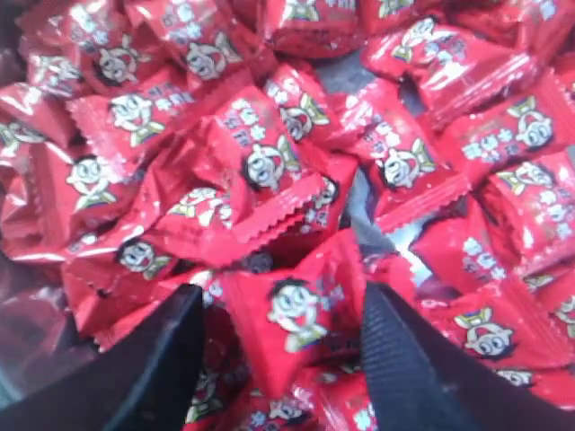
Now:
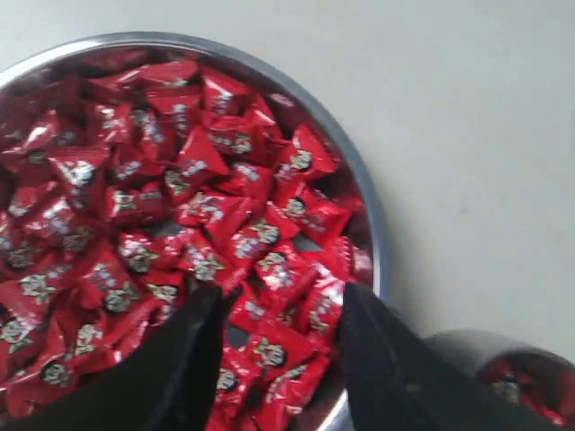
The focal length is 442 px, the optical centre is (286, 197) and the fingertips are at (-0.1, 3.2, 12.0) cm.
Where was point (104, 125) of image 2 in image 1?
out of view
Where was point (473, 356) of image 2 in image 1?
out of view
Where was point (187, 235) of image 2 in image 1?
[380, 96]
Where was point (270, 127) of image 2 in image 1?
out of view
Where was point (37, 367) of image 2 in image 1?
[114, 240]
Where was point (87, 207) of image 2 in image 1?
[239, 4]
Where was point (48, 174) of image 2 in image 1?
out of view
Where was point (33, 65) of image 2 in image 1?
out of view
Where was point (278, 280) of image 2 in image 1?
[534, 216]
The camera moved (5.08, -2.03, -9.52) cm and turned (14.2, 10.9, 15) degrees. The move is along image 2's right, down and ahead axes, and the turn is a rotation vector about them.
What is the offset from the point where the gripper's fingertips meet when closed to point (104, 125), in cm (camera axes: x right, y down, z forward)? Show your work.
Match in image 1: out of view, so can't triangulate
Depth by eye ~ 24.1 cm
Right of the camera = (x - centre x) * depth / focal length = (104 - 286) * 24.1 / 442 = -9.9 cm
Down from the camera = (y - centre y) * depth / focal length = (125 - 197) * 24.1 / 442 = -3.9 cm
From the fingertips = (right, down, depth) - fingertips = (-9.9, -3.9, 24.1) - (-0.1, 3.2, 12.0) = (-9.8, -7.1, 12.1) cm
Would closing now pinch that exact spot? no
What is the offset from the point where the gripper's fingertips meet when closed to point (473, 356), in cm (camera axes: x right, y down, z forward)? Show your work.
Match in image 1: out of view, so can't triangulate
Depth by eye ~ 17.3 cm
Right of the camera = (x - centre x) * depth / focal length = (473 - 286) * 17.3 / 442 = 7.3 cm
Down from the camera = (y - centre y) * depth / focal length = (356 - 197) * 17.3 / 442 = 6.2 cm
From the fingertips = (right, down, depth) - fingertips = (7.3, 6.2, 17.3) - (-0.1, 3.2, 12.0) = (7.4, 3.0, 5.3) cm
Would closing now pinch that exact spot? no
